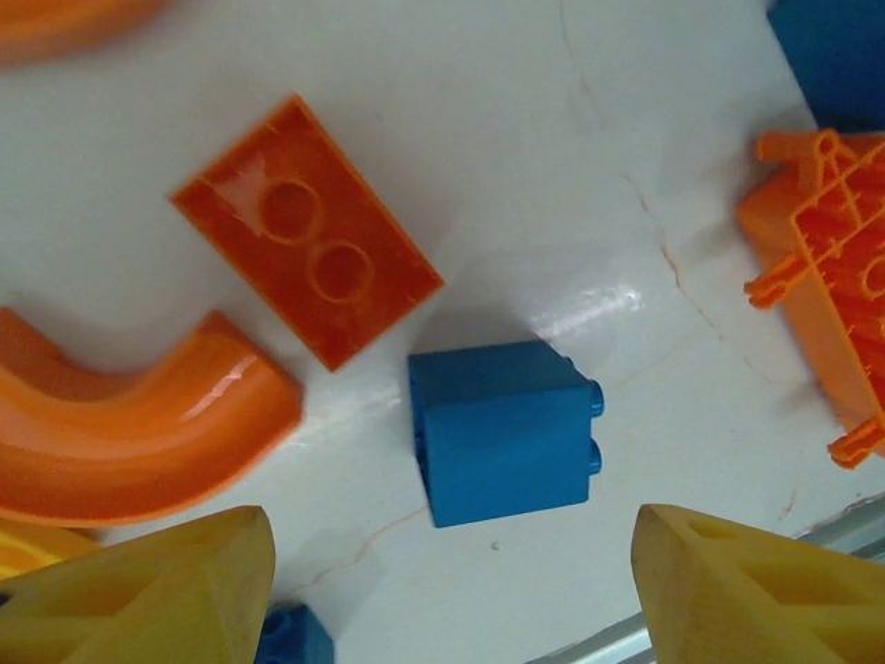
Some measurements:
Q1. If the orange brick @ (284, 206) and the blue studded plastic brick @ (502, 414) traded places in a tray, with the blue studded plastic brick @ (502, 414) moving to where the orange brick @ (284, 206) is, which way in the image would the blue studded plastic brick @ (502, 414) move, right or left?
A1. left

Q2. Of the orange brick @ (284, 206) or the blue studded plastic brick @ (502, 414), which would a left-moving sweep hit last?
A2. the orange brick

Q3. Picture a shutter sliding up over the image from the bottom. Which gets covered first: the orange brick @ (284, 206) or the blue studded plastic brick @ (502, 414)?
A3. the blue studded plastic brick

